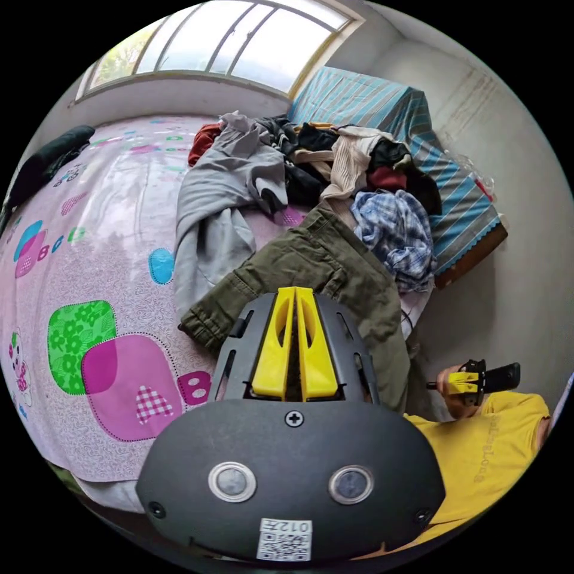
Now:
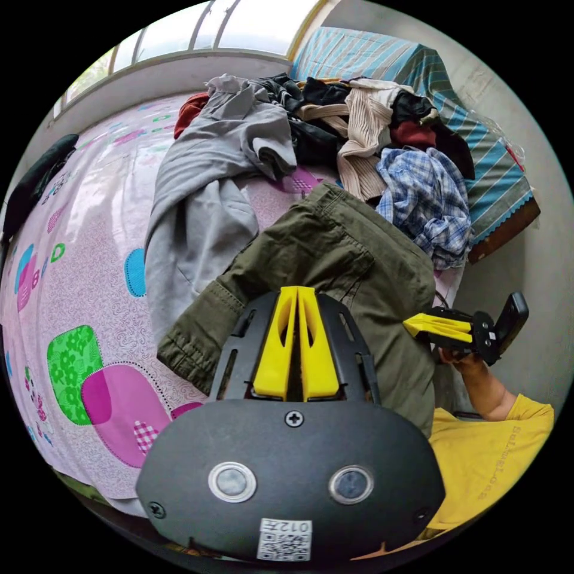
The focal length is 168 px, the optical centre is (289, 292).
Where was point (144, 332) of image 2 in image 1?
[163, 311]
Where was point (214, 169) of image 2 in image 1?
[227, 199]
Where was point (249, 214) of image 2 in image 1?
[250, 237]
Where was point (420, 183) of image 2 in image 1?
[385, 220]
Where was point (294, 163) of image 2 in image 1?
[286, 202]
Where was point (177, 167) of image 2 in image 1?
[198, 191]
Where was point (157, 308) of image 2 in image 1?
[185, 288]
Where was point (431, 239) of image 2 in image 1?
[393, 265]
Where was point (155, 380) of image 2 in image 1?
[168, 349]
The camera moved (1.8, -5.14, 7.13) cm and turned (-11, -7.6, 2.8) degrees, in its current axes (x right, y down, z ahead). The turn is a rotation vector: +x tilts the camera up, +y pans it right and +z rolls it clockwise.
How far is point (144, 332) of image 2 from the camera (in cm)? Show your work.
Match in image 1: (163, 311)
Lens distortion: too large to triangulate
Depth by eye ≈ 14.5 cm
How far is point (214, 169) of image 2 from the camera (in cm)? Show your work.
Match in image 1: (227, 199)
Lens distortion: too large to triangulate
Depth by eye ≈ 21.3 cm
